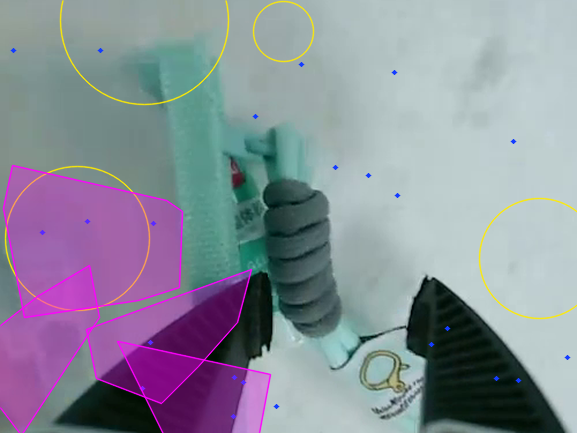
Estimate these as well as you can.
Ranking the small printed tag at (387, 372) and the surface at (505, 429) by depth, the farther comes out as the small printed tag at (387, 372).
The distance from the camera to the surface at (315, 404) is 178 millimeters.
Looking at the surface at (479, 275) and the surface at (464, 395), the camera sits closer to the surface at (464, 395).
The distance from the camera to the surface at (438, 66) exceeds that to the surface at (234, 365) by 51 millimeters.
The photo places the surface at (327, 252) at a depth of 131 millimeters.
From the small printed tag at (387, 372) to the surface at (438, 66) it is 102 millimeters.
